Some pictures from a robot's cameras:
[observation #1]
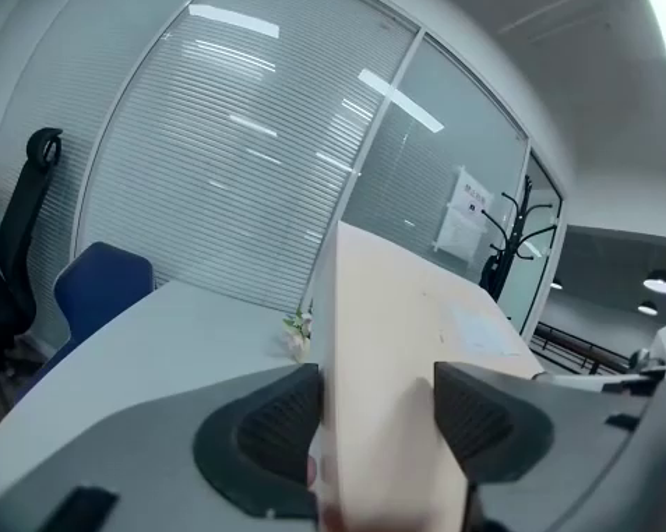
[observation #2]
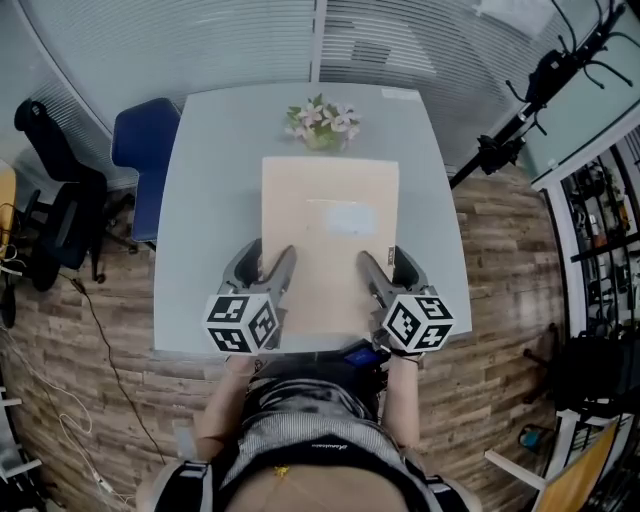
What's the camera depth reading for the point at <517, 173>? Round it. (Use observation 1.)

About 99 centimeters

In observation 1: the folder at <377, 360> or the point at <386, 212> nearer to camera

The folder at <377, 360>

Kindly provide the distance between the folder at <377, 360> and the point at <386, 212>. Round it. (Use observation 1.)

About 86 centimeters

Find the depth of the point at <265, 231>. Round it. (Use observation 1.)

About 80 centimeters

